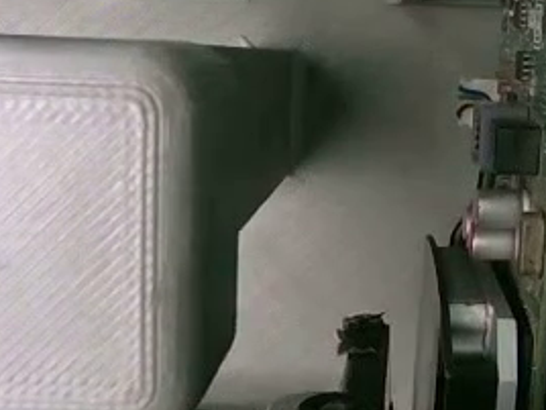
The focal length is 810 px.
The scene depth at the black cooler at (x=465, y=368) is 124 millimetres.
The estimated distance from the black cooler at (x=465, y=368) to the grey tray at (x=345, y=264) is 80 millimetres.
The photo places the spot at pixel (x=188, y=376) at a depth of 61 millimetres.
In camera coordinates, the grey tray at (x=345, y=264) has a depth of 202 millimetres.
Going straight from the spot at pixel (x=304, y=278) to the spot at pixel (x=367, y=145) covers 37 millimetres.
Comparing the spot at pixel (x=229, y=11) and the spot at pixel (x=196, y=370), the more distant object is the spot at pixel (x=229, y=11).
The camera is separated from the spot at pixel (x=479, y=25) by 185 millimetres.
